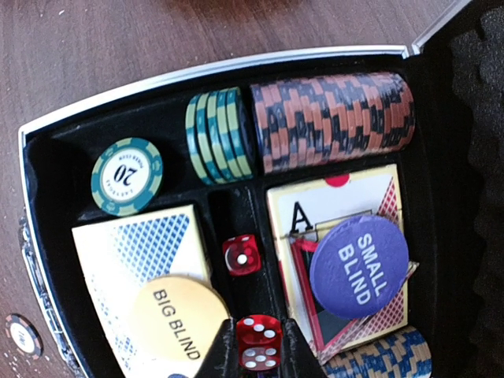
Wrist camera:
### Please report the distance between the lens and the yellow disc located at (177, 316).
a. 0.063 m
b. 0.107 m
b.

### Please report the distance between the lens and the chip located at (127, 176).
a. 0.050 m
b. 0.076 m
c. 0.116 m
c.

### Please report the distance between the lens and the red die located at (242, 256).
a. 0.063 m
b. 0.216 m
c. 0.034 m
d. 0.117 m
d.

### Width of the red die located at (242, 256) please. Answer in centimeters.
1.5 cm

